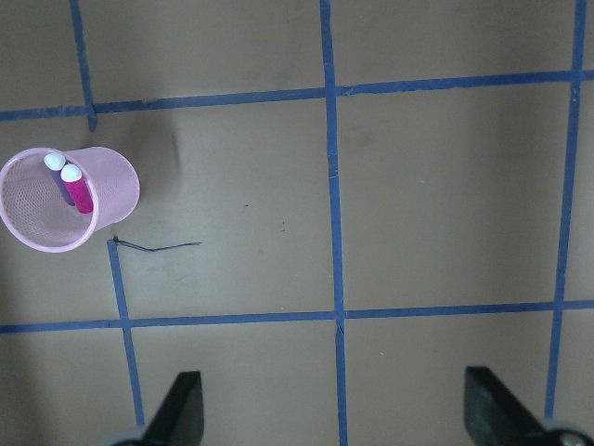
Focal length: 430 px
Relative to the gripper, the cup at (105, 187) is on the left.
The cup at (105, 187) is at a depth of 38.4 centimeters.
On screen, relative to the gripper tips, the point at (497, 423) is lower.
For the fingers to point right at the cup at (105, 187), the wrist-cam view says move up.
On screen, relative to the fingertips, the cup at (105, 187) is higher.
